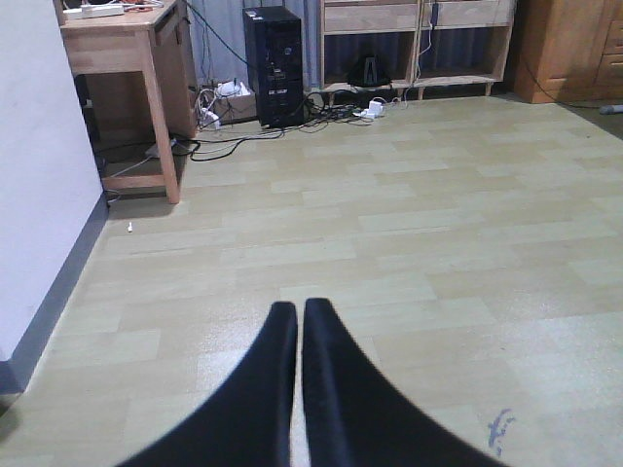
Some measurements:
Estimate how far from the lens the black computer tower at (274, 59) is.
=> 260.2 centimetres
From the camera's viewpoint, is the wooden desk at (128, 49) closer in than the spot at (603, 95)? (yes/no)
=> yes
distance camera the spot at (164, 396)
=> 119.8 centimetres
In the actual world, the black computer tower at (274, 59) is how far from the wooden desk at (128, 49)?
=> 102.5 centimetres
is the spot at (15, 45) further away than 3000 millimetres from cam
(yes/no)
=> no
